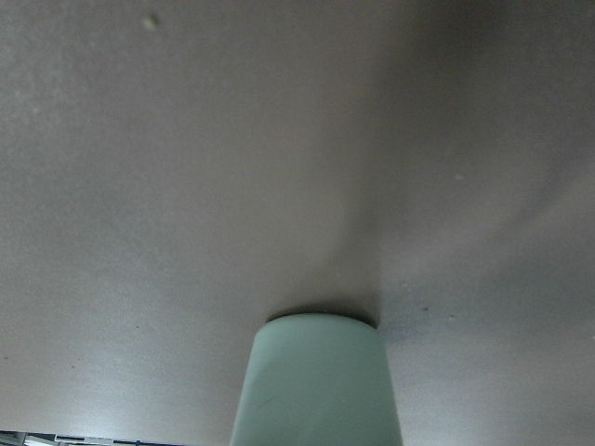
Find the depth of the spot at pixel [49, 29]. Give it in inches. That's 2.9 inches.
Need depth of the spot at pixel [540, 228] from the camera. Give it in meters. That's 0.116 meters.
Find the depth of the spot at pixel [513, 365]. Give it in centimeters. It's 22.8 centimeters away.
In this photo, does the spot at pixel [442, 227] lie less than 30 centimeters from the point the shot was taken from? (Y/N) Y
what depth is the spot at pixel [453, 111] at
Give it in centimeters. Around 8.4 centimeters.
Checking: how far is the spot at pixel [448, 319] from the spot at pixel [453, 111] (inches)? The distance is about 4.5 inches.
